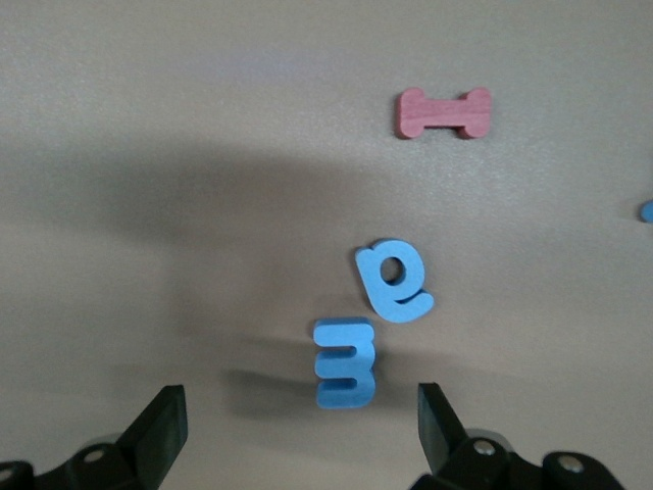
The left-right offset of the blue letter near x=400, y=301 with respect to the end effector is 3.9 centimeters right.
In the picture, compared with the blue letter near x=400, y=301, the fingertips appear lower.
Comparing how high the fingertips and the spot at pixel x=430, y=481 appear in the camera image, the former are higher.
